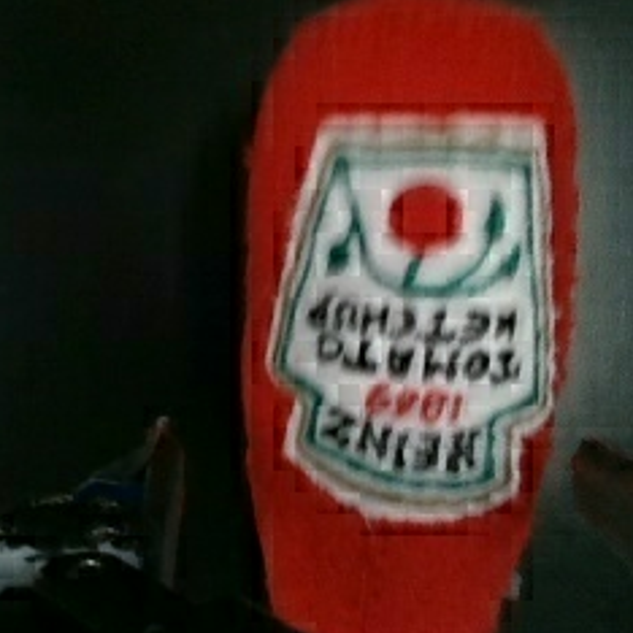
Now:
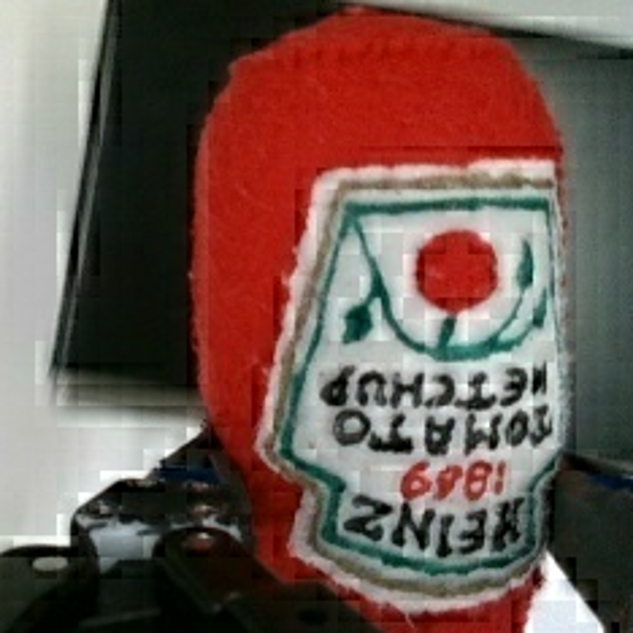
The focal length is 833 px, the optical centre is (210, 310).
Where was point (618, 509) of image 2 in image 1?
on the gripper
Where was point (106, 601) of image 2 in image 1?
on the gripper
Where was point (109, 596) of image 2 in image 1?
on the gripper
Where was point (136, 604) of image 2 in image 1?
on the gripper
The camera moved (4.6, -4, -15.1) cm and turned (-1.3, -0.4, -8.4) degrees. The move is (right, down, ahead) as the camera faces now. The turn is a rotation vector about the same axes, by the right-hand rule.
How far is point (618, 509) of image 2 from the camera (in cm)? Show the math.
Match in image 1: it moves with the camera, so can't triangulate
Depth ≈ 12.9 cm
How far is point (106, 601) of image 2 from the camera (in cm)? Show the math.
Match in image 1: it moves with the camera, so can't triangulate
Depth ≈ 10.4 cm
